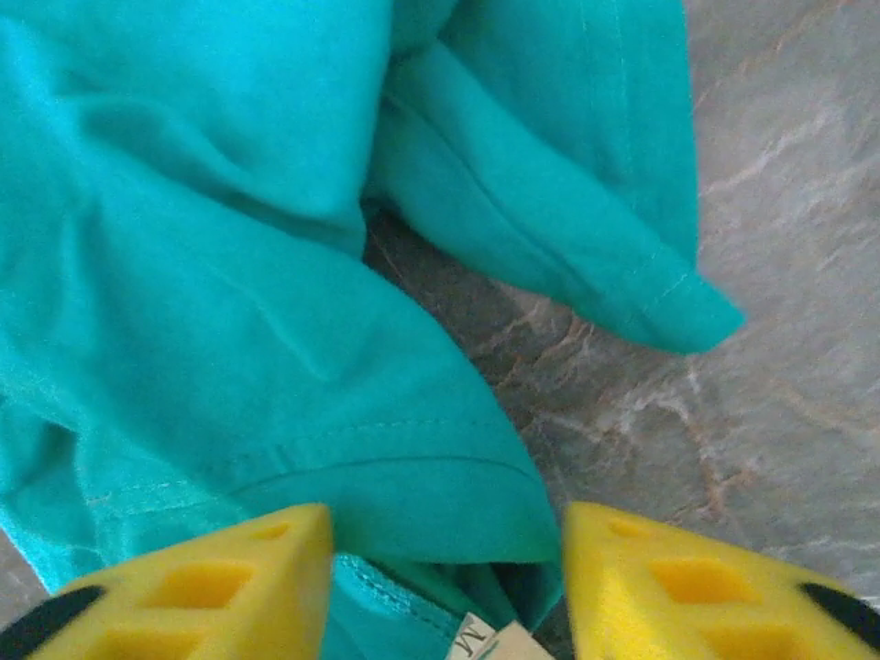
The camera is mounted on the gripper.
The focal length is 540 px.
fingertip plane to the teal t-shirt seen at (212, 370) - 11 millimeters
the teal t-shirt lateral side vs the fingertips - left
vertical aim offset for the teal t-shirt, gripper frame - up by 25 millimeters
